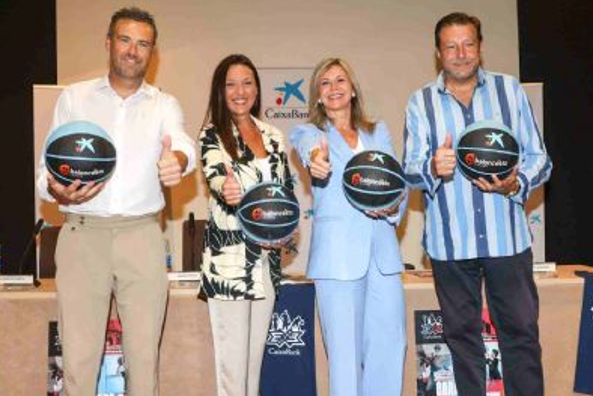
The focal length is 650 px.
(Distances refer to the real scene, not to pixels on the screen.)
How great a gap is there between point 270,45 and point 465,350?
4.53m

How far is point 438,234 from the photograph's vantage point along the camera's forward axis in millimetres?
2889

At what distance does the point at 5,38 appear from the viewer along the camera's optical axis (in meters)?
6.78

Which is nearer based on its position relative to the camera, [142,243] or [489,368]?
[142,243]

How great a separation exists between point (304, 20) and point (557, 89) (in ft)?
9.05

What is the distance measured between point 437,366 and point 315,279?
3.33 feet

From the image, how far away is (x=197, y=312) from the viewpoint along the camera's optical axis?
11.2ft

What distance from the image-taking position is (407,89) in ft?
21.9

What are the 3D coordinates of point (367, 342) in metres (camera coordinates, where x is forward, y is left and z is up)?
(2.85, -0.32, -0.64)

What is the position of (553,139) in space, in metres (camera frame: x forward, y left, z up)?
(6.70, -2.71, 0.62)

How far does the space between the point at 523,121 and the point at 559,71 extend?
14.2ft

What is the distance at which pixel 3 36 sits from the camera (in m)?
6.78

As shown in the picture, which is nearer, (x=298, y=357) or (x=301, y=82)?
(x=298, y=357)

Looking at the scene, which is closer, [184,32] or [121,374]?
[121,374]

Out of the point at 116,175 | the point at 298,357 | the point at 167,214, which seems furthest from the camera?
the point at 167,214

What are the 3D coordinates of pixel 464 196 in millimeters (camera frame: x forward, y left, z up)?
(2847, -749, 7)

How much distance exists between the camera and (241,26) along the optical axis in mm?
6718

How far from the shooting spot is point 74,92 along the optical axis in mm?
2791

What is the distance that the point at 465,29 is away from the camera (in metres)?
2.83

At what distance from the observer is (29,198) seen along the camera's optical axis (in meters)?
6.68

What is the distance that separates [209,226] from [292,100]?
392cm

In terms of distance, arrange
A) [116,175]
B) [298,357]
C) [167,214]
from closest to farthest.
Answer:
[116,175] → [298,357] → [167,214]

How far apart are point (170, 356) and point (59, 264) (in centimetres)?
97
